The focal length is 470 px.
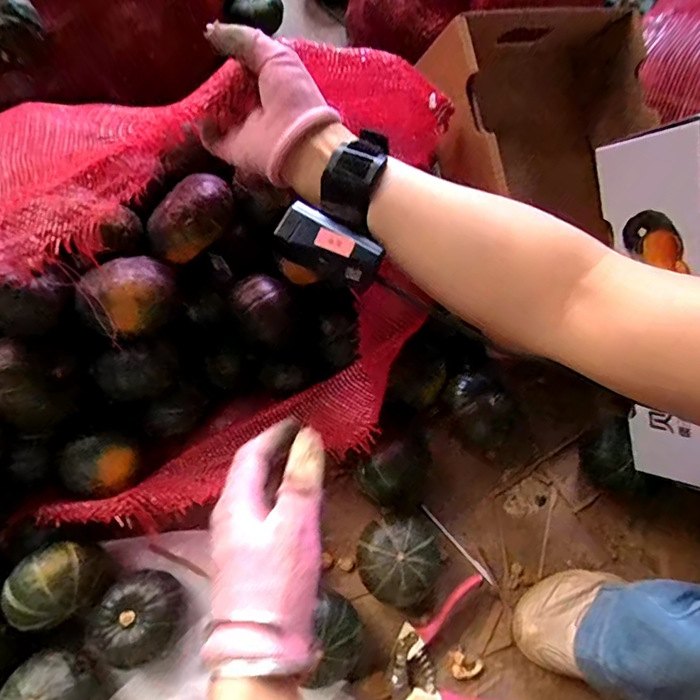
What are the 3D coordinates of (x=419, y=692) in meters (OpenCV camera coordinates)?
(0.076, 0.373, 0.511)

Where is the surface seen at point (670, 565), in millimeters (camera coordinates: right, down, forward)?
(382, 257, 559)

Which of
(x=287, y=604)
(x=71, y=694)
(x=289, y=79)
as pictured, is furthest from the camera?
(x=71, y=694)

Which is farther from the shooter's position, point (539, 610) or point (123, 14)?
point (123, 14)

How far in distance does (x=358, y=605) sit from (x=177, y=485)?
25.6 centimetres

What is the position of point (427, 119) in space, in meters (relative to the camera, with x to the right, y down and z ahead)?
(0.069, -0.207, 0.422)

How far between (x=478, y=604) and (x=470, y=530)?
8.1 cm

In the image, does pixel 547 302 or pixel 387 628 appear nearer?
pixel 547 302

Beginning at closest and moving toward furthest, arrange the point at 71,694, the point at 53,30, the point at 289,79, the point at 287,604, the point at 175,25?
the point at 287,604
the point at 289,79
the point at 71,694
the point at 53,30
the point at 175,25

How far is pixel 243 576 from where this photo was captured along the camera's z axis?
23.8cm

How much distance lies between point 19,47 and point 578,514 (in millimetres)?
866

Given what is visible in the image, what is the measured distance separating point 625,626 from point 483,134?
0.449 metres

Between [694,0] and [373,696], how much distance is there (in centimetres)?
101.1

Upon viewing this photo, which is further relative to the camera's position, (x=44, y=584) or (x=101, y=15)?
(x=101, y=15)

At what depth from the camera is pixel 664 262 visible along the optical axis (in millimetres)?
419

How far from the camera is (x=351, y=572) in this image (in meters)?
0.564

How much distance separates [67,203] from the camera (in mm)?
394

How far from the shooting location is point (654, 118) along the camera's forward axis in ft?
1.723

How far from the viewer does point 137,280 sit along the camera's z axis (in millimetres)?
460

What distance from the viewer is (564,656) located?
0.494 m

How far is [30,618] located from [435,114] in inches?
24.68

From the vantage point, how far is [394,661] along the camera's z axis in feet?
1.698

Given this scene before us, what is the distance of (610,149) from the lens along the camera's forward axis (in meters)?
0.416
